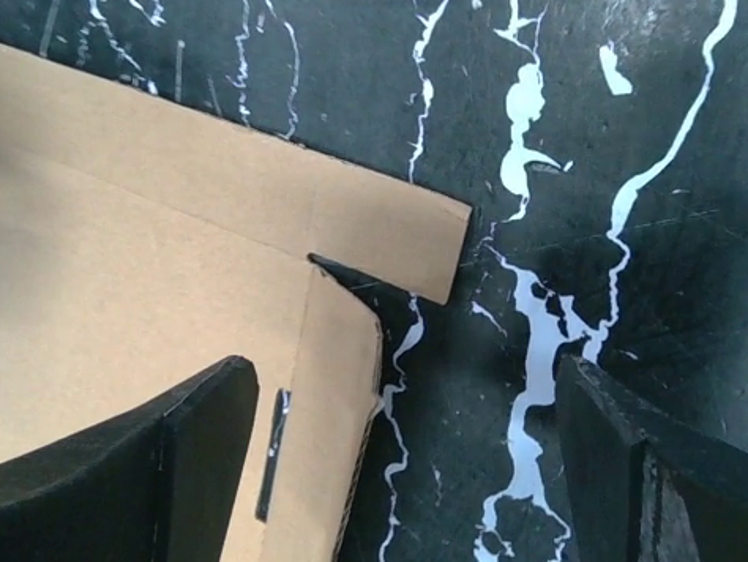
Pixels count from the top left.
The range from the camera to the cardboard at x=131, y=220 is 0.20 meters.
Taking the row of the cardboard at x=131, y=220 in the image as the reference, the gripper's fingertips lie below it.
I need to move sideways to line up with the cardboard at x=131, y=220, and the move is 0.08 meters to the left.
